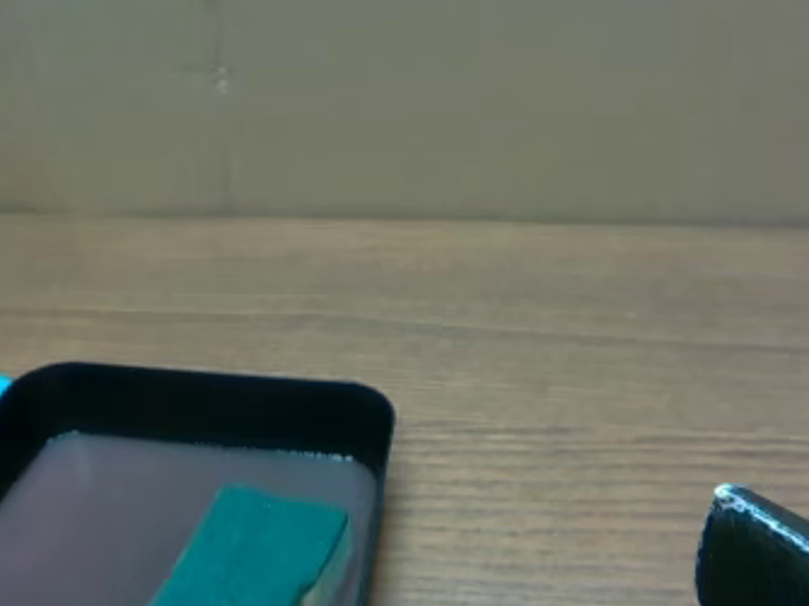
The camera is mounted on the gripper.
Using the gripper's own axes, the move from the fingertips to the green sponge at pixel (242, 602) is 2.7 cm left, 15.6 cm down and 12.1 cm forward.
